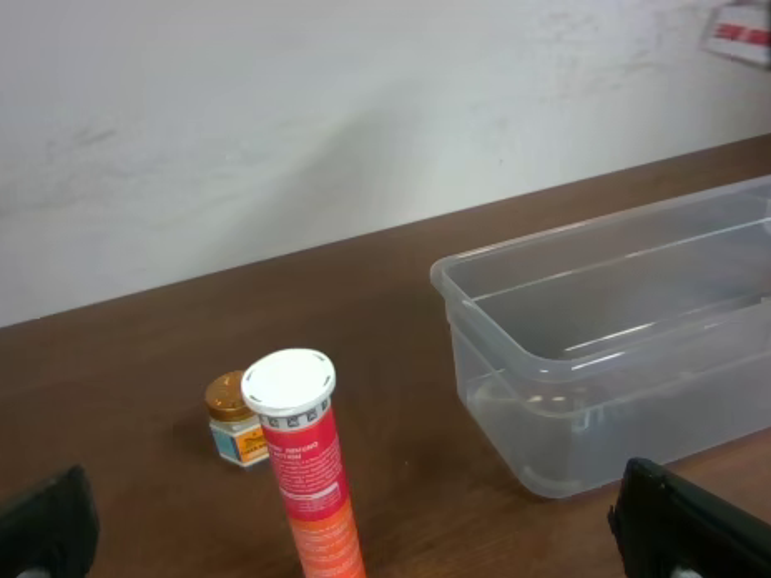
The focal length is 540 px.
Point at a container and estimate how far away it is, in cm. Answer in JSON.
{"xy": [712, 334], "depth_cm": 24.8}
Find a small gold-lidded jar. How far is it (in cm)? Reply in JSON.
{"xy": [235, 422], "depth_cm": 33.2}
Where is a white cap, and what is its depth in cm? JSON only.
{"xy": [289, 379], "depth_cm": 18.4}
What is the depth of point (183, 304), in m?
0.57
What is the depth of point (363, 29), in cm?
56.5
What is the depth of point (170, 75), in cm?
52.7
